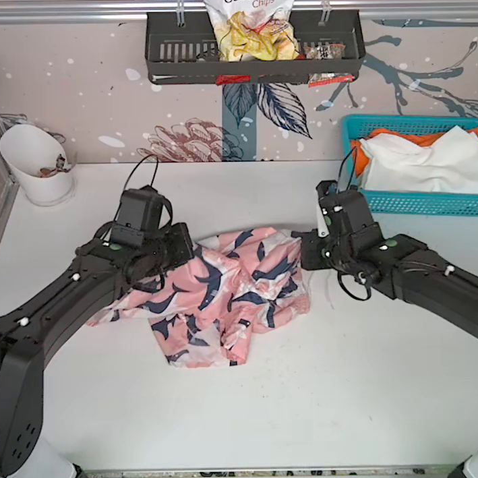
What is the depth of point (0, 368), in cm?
49.3
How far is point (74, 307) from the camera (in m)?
0.550
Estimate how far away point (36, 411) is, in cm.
47.7
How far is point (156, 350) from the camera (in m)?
0.927
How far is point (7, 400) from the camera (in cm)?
44.8
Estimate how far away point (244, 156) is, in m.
1.269
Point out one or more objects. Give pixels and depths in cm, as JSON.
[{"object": "white ceramic cup", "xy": [38, 159], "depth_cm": 109.8}]
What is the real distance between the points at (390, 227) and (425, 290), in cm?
54.4
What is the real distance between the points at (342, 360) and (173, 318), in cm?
33.5
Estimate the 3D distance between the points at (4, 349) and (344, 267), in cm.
46.9
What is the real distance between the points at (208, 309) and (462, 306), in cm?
50.0
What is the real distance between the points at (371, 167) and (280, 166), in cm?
25.4
